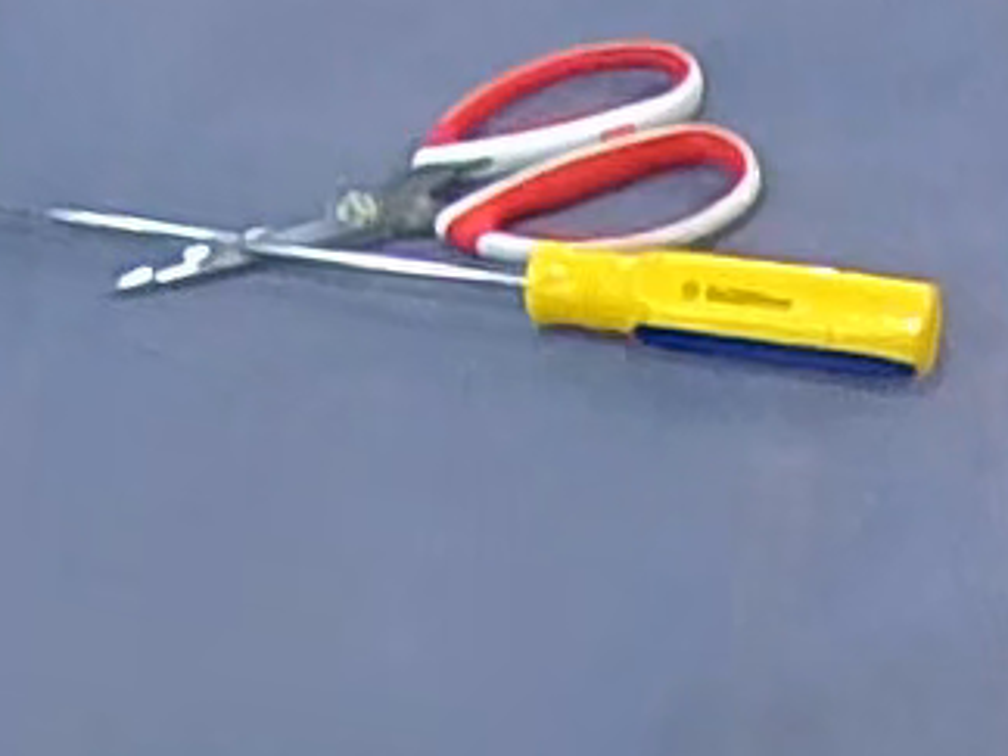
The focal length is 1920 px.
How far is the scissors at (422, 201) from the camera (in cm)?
58.3
